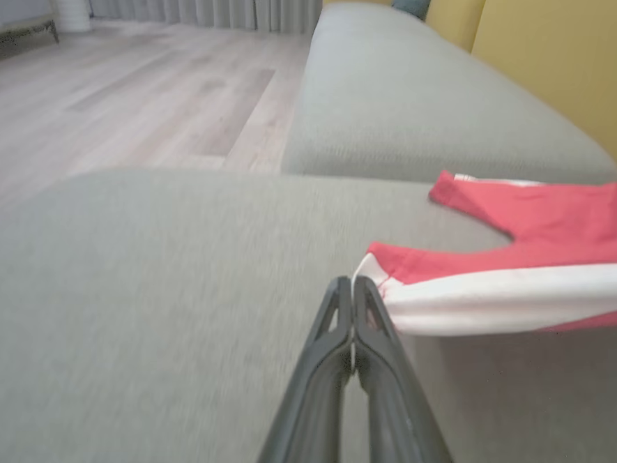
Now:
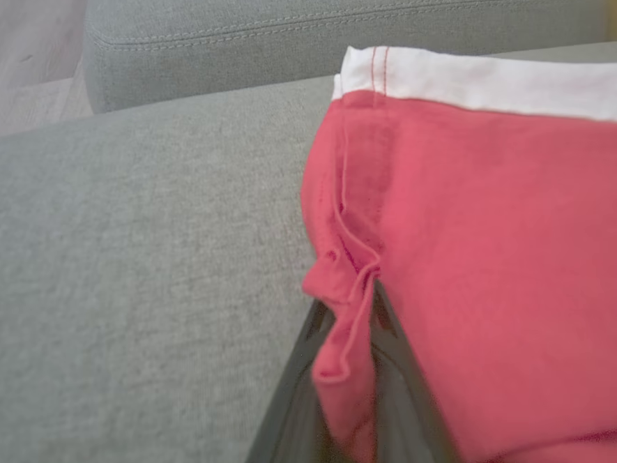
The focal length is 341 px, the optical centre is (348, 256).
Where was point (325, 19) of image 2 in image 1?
[441, 159]
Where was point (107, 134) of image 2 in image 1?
[355, 182]
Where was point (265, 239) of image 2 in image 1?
[438, 228]
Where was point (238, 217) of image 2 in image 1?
[425, 219]
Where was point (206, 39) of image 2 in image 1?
[374, 155]
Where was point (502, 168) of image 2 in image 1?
[539, 226]
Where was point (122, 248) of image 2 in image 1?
[378, 218]
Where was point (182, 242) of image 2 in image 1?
[403, 222]
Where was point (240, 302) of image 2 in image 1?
[431, 242]
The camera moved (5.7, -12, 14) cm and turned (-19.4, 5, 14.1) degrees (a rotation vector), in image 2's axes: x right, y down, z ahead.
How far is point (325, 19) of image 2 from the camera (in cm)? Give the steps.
Match in image 1: (441, 159)
Lens distortion: small
With the camera's turn undone = (441, 159) rotated by (19.4, -5, -14.1) degrees = (378, -2)
Shift in x = 378 - 325 = 53 px
Pixels from centre = 378 - 348 = 30 px
Depth = (focal length × move right - pixels from centre × move ahead) / shift = (341 × 5.7 - 30 × 14) / 53 = (1943.7 - 420) / 53 = 1523.7 / 53 = 28.7 cm
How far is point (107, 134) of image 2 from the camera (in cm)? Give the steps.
Match in image 1: (355, 182)
Lens distortion: small
With the camera's turn undone = (355, 182) rotated by (19.4, -5, -14.1) degrees = (287, 51)
Shift in x = 287 - 107 = 180 px
Pixels from centre = 287 - 348 = -61 px
Depth = (focal length × move right - pixels from centre × move ahead) / shift = (341 × 5.7 - (-61) × 14) / 180 = (1943.7 - (-854)) / 180 = 2797.7 / 180 = 15.5 cm
